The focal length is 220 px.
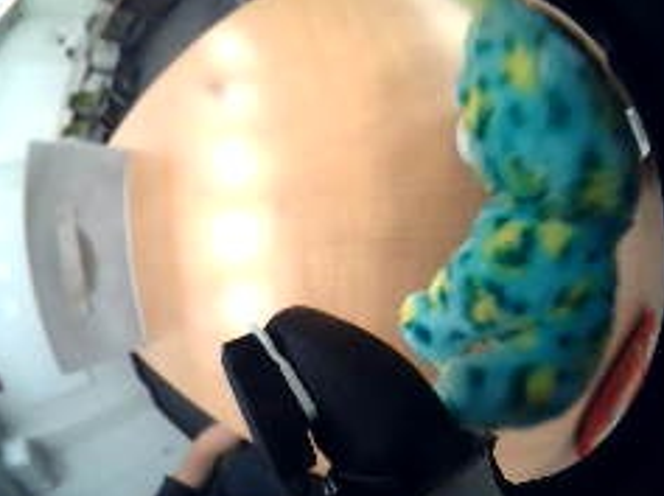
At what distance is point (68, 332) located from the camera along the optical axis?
12.7cm

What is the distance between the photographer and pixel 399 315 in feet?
0.414

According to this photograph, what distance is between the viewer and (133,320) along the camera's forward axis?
0.220 metres

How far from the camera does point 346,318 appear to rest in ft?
0.448

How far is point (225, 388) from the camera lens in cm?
19.2

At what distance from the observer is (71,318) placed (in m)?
0.133

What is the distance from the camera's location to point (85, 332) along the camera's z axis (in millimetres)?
150

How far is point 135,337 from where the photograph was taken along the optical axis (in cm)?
22.4
